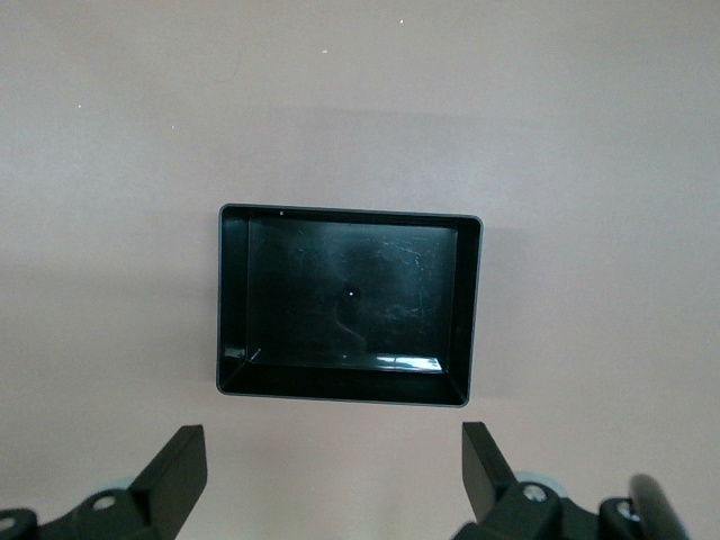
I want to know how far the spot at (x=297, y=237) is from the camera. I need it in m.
0.634

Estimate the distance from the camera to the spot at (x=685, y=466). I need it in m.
0.650

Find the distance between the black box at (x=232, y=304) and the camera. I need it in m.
0.586

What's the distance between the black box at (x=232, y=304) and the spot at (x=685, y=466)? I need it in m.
0.710

